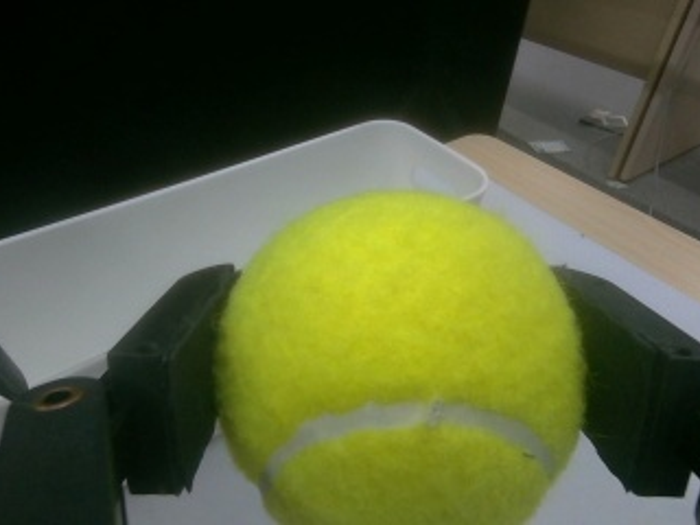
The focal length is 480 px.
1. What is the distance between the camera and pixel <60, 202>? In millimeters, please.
1148 mm
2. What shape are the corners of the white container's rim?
The corners of the white container's rim are rounded.
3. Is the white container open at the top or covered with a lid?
The white container is open at the top.
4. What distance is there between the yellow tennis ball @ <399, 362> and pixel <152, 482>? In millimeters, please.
42 mm
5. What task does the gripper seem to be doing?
It seems to be picking up or placing a tennis ball near a white bin.
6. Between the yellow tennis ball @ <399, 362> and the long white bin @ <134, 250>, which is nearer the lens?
the yellow tennis ball
